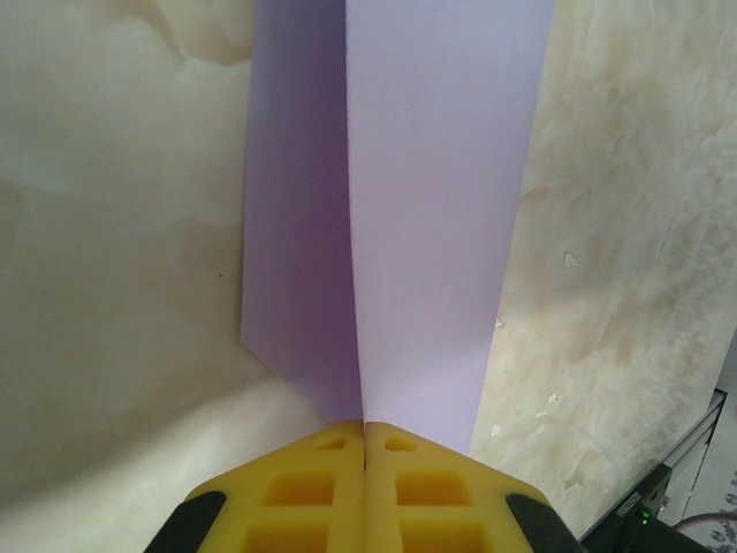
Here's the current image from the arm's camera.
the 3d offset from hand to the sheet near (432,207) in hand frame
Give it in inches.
right: 0.7 in, then up: 1.4 in, then forward: 2.1 in
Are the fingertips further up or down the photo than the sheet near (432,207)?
down
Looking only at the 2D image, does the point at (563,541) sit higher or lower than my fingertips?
lower
